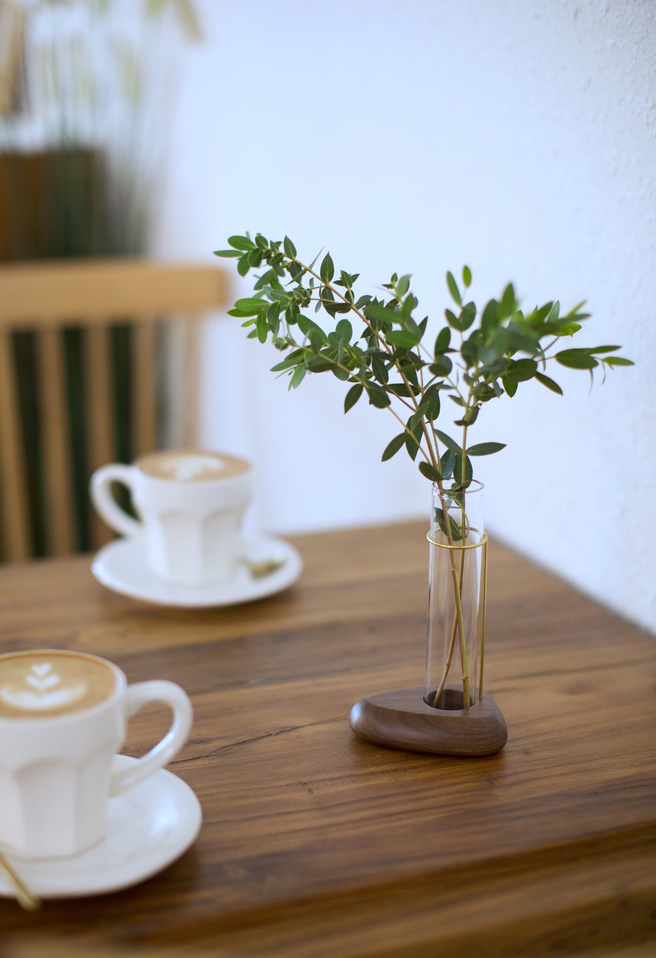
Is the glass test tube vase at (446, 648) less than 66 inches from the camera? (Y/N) Y.
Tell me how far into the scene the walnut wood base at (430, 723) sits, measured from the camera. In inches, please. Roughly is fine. 29 inches.
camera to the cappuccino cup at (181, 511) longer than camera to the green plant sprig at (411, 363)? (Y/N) Y.
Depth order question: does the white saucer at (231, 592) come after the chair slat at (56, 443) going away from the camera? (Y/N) N.
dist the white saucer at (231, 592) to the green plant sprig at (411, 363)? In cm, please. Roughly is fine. 29 centimeters.
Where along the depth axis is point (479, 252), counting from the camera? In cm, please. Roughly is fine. 97 centimeters.
